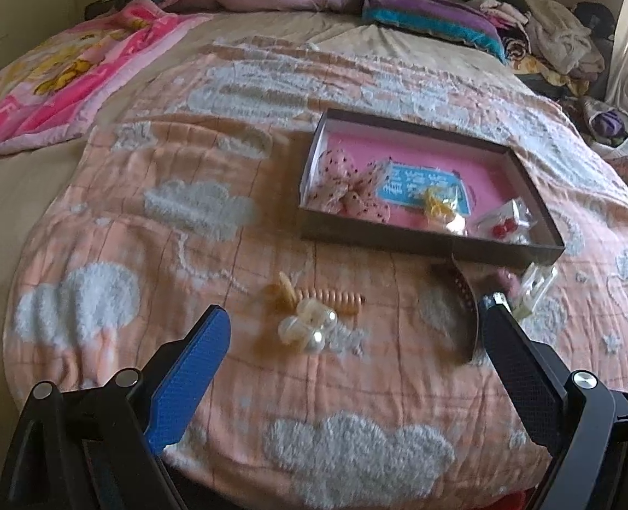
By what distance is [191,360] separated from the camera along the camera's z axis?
0.089 m

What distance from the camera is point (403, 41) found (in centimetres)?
94.5

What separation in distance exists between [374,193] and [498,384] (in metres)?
0.235

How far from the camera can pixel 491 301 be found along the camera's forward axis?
0.281 meters

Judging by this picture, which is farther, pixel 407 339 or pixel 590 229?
pixel 590 229

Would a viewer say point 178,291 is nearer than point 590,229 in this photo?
Yes

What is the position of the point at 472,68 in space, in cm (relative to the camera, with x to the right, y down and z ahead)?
(49.3, -58.7, 86.0)

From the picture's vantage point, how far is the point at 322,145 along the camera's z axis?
44.8 cm

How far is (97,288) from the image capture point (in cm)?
27.0

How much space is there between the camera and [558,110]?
2.256 feet

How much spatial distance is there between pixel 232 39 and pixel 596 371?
1062 mm

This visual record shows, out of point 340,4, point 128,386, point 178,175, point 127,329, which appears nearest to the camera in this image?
point 128,386

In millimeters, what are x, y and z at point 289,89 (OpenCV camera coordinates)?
(-51, -300, 562)

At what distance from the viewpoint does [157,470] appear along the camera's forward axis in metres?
0.049

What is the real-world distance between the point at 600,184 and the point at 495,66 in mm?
694

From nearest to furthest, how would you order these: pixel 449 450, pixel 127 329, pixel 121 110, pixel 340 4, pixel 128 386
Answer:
pixel 128 386, pixel 449 450, pixel 127 329, pixel 121 110, pixel 340 4

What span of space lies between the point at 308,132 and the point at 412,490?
1.509 ft

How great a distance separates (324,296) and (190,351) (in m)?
0.203

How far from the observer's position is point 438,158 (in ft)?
1.499

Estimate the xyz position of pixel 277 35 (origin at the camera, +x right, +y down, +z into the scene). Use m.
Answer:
(-0.128, -0.649, 0.850)

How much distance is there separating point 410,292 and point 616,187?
60.1 centimetres

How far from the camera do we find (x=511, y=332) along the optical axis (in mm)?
87
